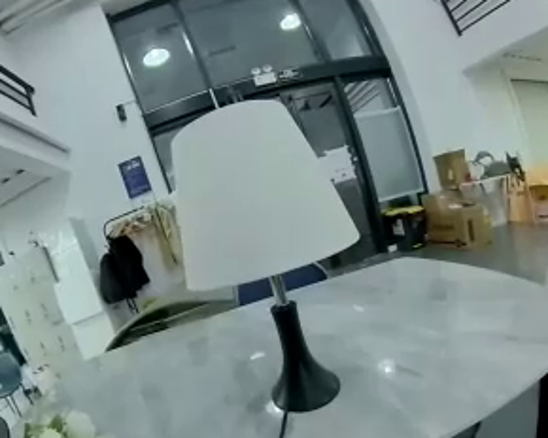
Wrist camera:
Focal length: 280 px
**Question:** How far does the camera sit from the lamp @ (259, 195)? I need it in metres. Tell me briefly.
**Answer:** The distance between the lens and the lamp @ (259, 195) is 0.27 m.

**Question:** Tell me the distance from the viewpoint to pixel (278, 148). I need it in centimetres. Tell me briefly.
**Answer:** The camera is separated from pixel (278, 148) by 29 cm.

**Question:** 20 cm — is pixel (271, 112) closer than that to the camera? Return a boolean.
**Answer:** false

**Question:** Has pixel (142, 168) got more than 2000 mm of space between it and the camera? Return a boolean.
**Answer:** true

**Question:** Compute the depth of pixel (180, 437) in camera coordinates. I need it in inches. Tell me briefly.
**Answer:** Along the camera's viewing axis, pixel (180, 437) is 11 in out.

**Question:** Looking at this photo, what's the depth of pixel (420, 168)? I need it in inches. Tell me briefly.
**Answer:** Relative to the camera, pixel (420, 168) sits at a depth of 168 in.

